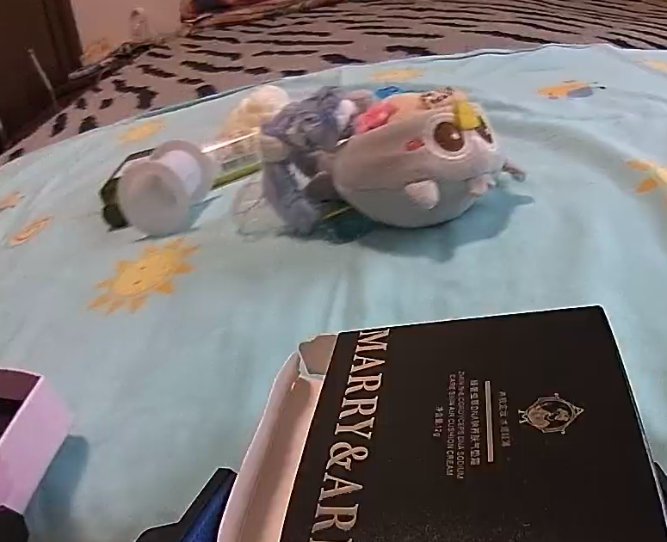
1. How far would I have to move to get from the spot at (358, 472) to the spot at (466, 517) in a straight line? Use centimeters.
Just about 2.4 cm.
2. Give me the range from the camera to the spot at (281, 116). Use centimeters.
Looks like 25.2 cm.
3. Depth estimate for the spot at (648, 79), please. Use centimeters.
The depth is 41.0 cm.
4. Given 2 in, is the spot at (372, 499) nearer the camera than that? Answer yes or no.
no
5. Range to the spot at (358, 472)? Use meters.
Somewhere near 0.097 m.
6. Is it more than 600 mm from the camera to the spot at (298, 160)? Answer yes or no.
no
